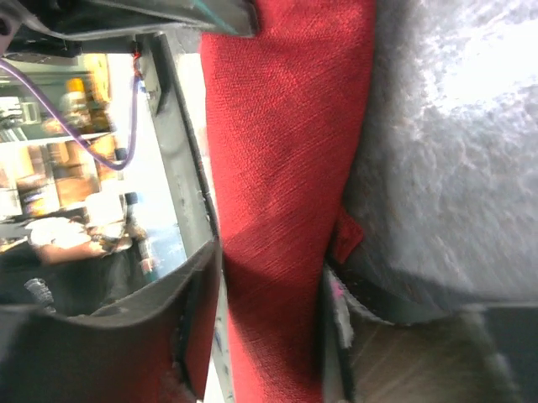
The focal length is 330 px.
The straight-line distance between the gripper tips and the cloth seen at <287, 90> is 7 centimeters.
